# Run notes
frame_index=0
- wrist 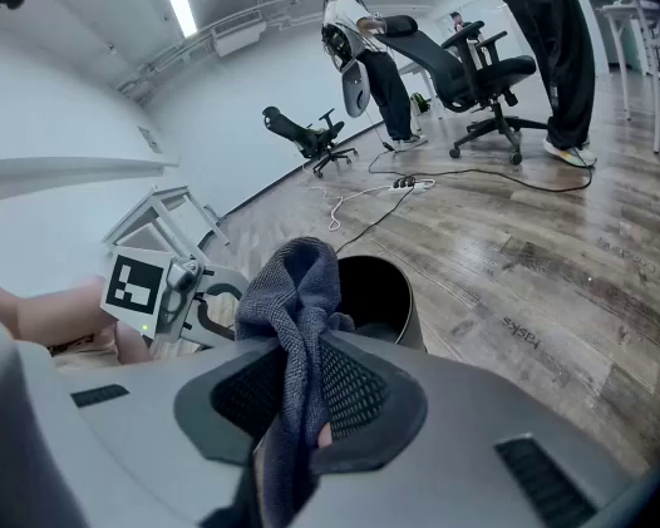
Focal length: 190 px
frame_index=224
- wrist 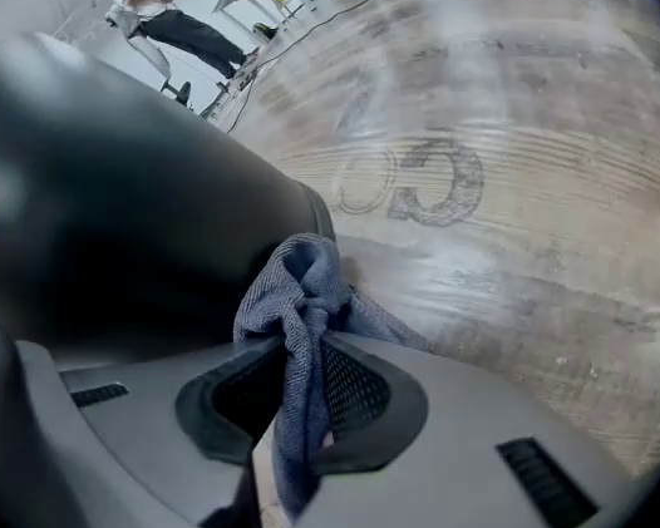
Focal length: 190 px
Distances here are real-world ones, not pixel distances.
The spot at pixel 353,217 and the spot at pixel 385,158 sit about 5 centimetres from each other.
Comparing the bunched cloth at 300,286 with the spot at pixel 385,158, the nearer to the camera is the bunched cloth at 300,286.
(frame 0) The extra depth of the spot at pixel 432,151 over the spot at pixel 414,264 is 61 centimetres.
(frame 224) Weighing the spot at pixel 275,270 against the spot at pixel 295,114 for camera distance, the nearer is the spot at pixel 275,270.
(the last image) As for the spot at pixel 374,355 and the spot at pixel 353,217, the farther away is the spot at pixel 353,217.
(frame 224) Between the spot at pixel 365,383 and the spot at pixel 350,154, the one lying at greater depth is the spot at pixel 350,154.
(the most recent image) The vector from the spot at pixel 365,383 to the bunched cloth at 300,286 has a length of 6 centimetres.
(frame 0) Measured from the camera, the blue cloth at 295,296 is 11 centimetres away.
